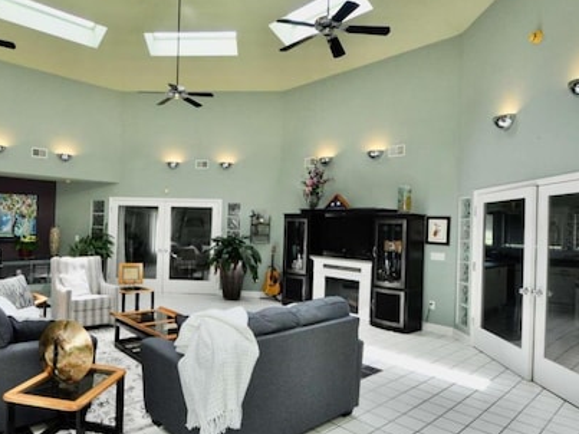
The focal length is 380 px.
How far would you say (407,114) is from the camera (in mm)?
6246

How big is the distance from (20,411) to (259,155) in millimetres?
6159

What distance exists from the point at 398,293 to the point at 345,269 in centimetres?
92

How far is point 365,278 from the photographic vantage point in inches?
237

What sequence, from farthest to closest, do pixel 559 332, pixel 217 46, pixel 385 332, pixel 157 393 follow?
1. pixel 217 46
2. pixel 385 332
3. pixel 559 332
4. pixel 157 393

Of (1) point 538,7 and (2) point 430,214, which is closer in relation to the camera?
(1) point 538,7

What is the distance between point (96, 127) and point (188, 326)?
6.60 m

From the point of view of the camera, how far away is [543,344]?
13.2ft

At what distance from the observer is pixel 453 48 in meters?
5.83

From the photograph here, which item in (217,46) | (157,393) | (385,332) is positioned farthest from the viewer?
(217,46)

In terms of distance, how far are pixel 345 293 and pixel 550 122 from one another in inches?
141

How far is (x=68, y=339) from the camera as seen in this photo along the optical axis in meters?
2.19

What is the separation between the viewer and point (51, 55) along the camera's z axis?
6.38 meters

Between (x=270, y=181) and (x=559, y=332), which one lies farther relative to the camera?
(x=270, y=181)

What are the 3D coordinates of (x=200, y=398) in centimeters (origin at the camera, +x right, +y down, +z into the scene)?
(-52, 104, 213)

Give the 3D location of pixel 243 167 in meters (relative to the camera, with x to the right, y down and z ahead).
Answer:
(-0.99, -1.02, 7.85)

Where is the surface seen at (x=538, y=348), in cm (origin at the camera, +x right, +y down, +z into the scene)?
(240, 129, 406)

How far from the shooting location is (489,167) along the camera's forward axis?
499 cm

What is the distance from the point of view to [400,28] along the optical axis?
5.83 metres

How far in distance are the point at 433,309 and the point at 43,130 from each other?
24.4 feet

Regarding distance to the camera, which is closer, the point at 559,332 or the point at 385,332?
the point at 559,332

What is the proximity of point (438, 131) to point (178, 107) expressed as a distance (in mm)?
4987

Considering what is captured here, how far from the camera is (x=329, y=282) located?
654 cm
